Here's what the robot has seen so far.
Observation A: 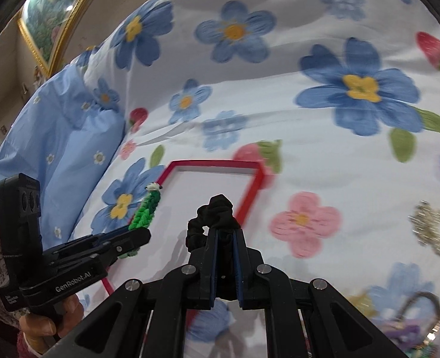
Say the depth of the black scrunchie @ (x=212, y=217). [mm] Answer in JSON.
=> {"value_mm": 136}
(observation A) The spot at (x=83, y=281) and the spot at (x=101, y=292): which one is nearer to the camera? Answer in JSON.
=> {"value": "spot at (x=83, y=281)"}
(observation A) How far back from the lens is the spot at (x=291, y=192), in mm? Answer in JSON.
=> {"value_mm": 227}
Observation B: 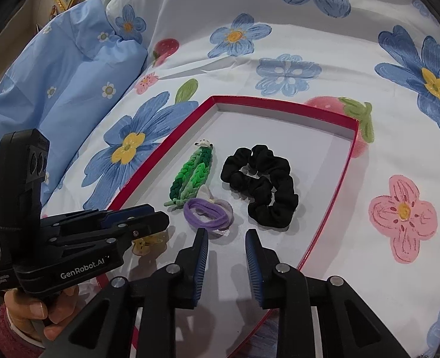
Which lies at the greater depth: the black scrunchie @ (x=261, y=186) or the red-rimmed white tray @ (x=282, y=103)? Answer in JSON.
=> {"value": "red-rimmed white tray"}
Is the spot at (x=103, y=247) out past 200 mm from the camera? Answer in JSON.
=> {"value": false}
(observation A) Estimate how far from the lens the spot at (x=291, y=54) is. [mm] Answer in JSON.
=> {"value_mm": 311}
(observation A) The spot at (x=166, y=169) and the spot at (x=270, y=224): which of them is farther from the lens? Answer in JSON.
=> {"value": "spot at (x=166, y=169)"}
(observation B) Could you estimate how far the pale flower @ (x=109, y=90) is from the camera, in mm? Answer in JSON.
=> {"value_mm": 430}
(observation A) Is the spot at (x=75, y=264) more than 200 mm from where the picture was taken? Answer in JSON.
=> {"value": false}
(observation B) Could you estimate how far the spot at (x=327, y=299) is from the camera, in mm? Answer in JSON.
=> {"value_mm": 58}
